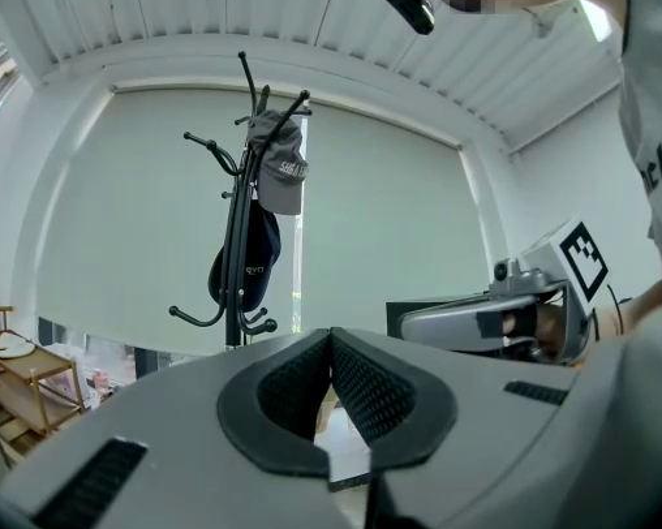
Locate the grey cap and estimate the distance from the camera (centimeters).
x=283, y=166, 40.3 centimeters
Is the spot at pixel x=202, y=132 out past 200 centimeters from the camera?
no
